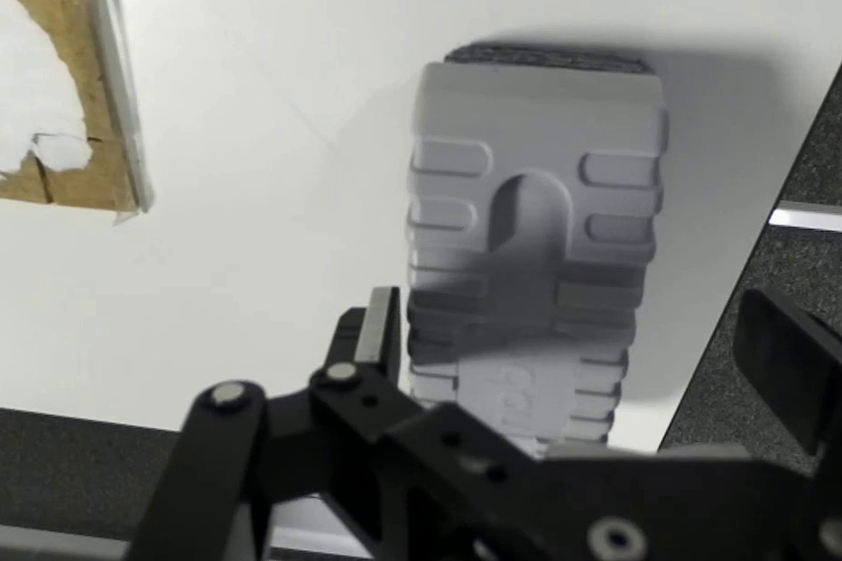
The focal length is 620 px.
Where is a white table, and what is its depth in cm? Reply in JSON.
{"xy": [268, 91], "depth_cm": 17.4}
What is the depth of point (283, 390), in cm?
24.9
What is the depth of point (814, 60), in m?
0.156
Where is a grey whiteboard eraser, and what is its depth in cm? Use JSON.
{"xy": [538, 124], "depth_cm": 12.8}
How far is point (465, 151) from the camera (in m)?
0.129
